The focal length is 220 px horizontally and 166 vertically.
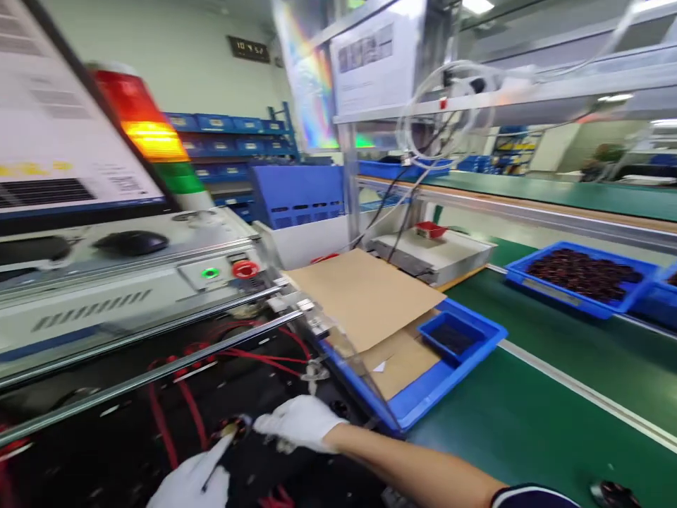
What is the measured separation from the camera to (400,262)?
91.9 centimetres

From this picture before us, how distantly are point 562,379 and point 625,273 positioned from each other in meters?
0.83

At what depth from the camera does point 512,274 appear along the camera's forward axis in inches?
32.64

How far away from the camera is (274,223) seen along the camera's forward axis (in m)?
0.86

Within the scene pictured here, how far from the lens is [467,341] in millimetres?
540

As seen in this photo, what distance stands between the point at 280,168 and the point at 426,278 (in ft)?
2.38

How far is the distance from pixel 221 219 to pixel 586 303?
44.55 inches

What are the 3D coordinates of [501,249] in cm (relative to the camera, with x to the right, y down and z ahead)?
(112.5, -3.9, 137.3)

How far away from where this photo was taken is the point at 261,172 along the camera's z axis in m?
0.76

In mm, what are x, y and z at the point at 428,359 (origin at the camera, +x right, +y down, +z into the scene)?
(220, 340, 501)

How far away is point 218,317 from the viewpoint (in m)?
0.74

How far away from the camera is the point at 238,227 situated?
0.47m

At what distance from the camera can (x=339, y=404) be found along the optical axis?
0.44 meters

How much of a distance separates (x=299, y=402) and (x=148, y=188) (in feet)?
1.59

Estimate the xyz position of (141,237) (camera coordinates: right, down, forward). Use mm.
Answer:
(-282, -31, 377)

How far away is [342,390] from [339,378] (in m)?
0.03

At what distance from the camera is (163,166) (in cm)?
42.5
